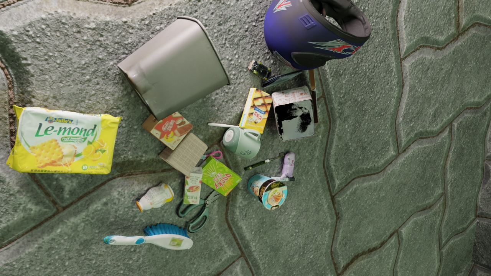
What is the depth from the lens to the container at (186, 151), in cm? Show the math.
Edges: (195, 135), (172, 166)
Physical size across the line of sight ≈ 11.8 cm
Size in pixels = sqrt((195 - 172)^2 + (166 - 135)^2) = 39 px
Focal length ≈ 350 px
Depth = focal length * physical size / size in pixels = 350 * 11.8 / 39 = 105.9 cm
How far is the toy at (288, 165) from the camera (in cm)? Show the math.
Edges: (290, 151), (286, 177)
Physical size across the line of sight ≈ 9.9 cm
Size in pixels = sqrt((290 - 286)^2 + (177 - 151)^2) = 26 px
Depth = focal length * physical size / size in pixels = 350 * 9.9 / 26 = 133.3 cm
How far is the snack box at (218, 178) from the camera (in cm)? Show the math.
Edges: (201, 164), (233, 188)
Physical size across the line of sight ≈ 13.5 cm
Size in pixels = sqrt((233 - 201)^2 + (188 - 164)^2) = 40 px
Depth = focal length * physical size / size in pixels = 350 * 13.5 / 40 = 118.1 cm
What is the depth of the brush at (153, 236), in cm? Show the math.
Edges: (104, 237), (192, 244)
Physical size across the line of sight ≈ 26.9 cm
Size in pixels = sqrt((192 - 104)^2 + (244 - 237)^2) = 88 px
Depth = focal length * physical size / size in pixels = 350 * 26.9 / 88 = 107.0 cm
